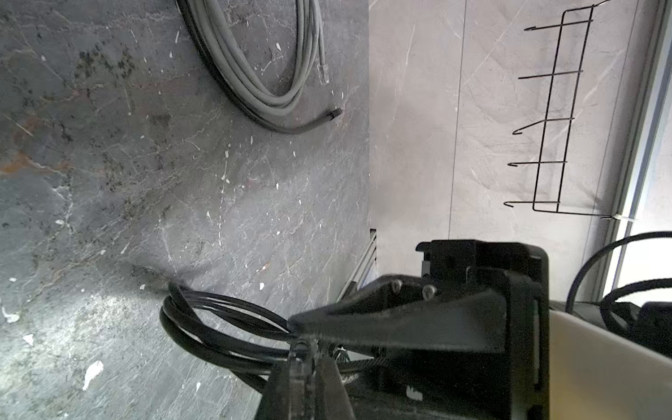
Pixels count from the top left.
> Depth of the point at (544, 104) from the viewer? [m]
0.619 m
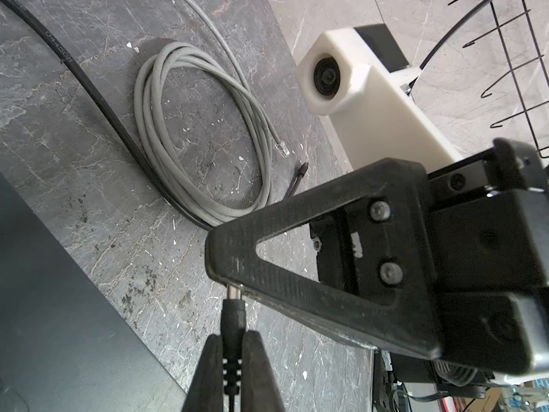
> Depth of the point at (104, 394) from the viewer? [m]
0.122 m
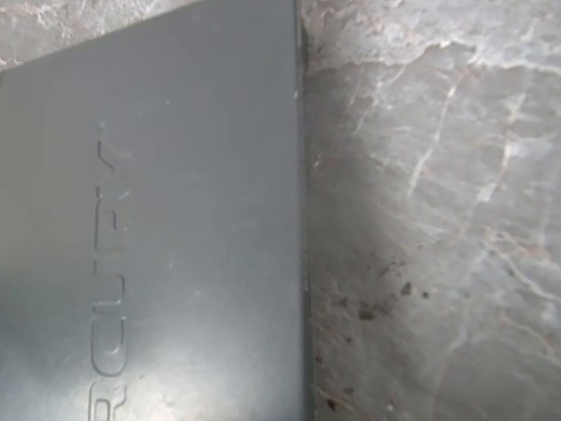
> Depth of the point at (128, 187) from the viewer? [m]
0.104 m
